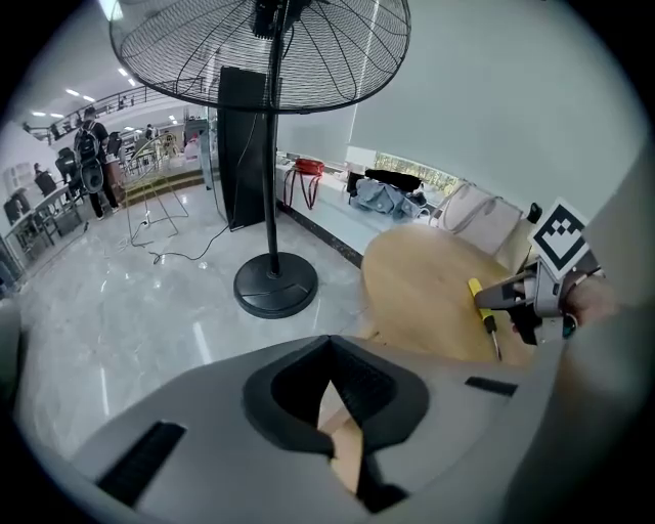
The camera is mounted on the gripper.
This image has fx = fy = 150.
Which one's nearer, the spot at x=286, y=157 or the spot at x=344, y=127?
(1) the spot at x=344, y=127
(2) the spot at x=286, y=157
1
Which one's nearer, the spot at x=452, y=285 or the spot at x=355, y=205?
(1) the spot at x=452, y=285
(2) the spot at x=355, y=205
1
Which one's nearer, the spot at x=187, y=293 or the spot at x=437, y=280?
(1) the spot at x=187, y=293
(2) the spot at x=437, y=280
2
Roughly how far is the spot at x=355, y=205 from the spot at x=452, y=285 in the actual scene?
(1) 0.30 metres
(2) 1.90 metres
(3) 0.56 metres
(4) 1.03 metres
3
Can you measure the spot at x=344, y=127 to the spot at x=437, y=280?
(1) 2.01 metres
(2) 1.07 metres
2
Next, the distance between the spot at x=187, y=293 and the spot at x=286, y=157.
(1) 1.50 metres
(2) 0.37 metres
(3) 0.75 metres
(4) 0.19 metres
1
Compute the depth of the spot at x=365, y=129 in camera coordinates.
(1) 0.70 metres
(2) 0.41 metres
1
